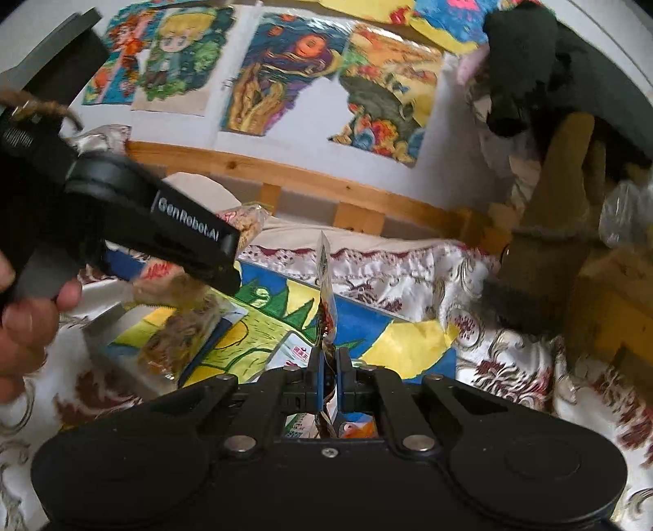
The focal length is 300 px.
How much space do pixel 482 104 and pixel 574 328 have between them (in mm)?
507

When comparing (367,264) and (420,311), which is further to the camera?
(367,264)

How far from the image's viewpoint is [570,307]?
0.379 meters

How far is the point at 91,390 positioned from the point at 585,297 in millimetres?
650

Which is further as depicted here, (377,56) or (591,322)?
(377,56)

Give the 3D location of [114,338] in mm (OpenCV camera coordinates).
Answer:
(-234, 61, 266)

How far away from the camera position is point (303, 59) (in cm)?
64.4

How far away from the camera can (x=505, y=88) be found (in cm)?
35.6

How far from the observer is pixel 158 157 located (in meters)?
0.662

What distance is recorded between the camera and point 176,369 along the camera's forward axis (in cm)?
23.6

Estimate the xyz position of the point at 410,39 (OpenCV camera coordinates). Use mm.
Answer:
(220, -666, 619)

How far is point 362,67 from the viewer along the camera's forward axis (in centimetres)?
65.5

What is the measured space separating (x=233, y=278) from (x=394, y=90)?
0.742 meters

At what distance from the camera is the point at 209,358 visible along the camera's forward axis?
0.293m

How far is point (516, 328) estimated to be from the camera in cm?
39.5

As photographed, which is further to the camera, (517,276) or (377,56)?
(377,56)

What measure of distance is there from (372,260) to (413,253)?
97 millimetres
